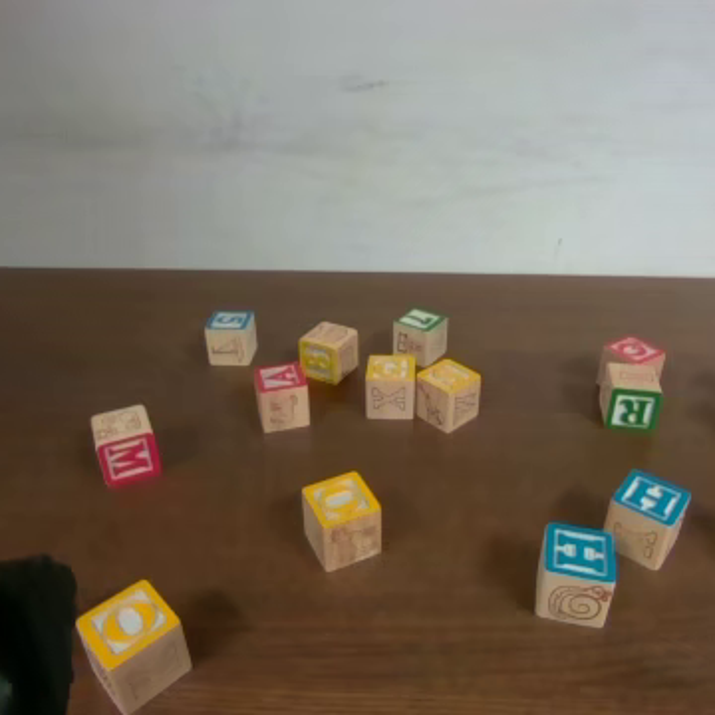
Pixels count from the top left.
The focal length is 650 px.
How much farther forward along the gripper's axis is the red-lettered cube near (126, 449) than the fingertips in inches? 8.9 inches
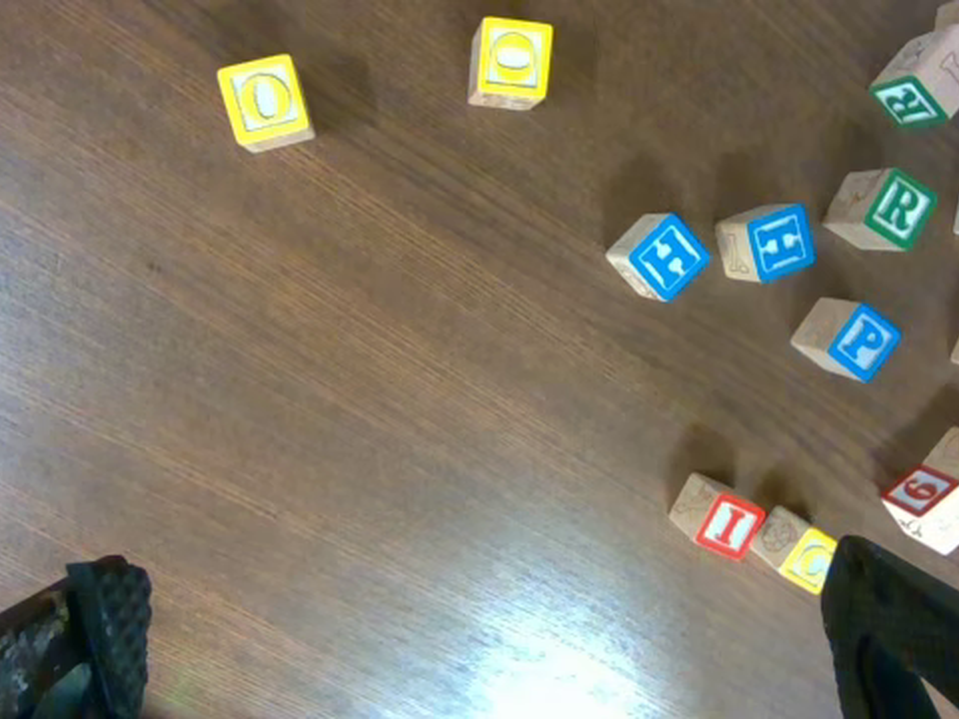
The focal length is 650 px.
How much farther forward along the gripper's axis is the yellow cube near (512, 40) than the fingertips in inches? 9.1 inches
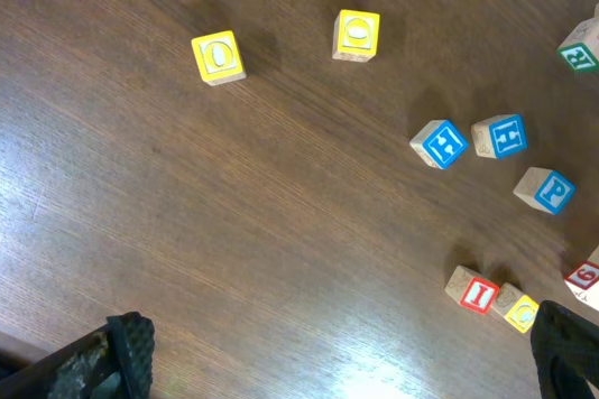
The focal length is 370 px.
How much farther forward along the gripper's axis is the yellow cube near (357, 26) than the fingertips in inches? 9.1 inches
